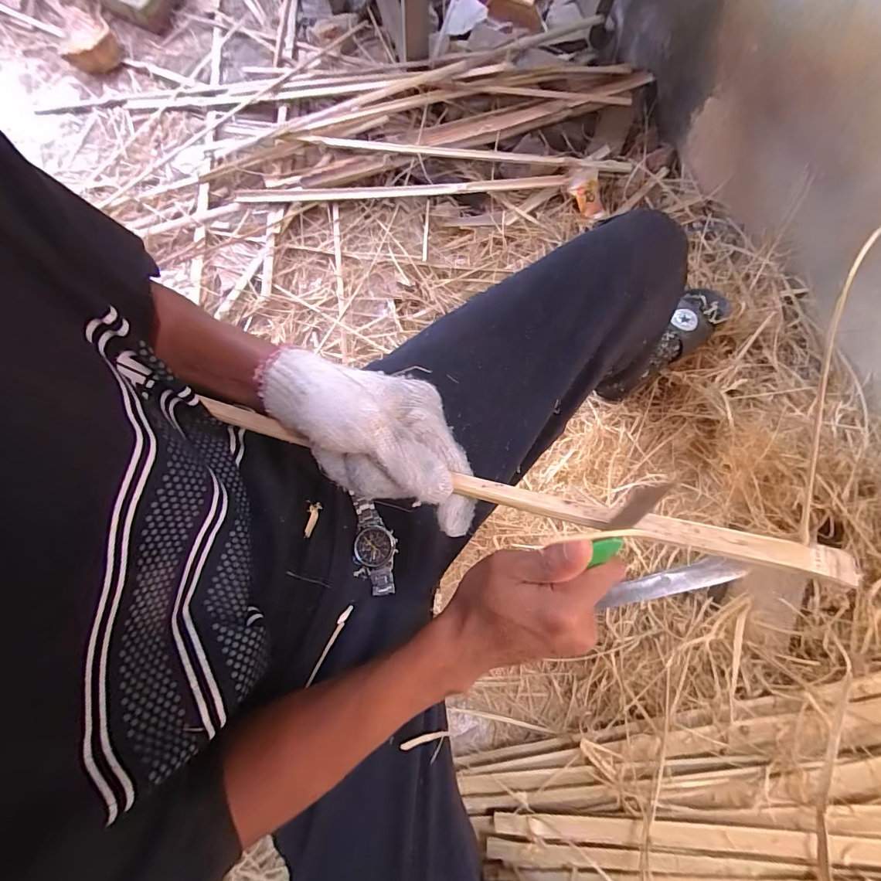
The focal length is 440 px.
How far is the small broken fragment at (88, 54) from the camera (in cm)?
104.2
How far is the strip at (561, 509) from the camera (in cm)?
26.3
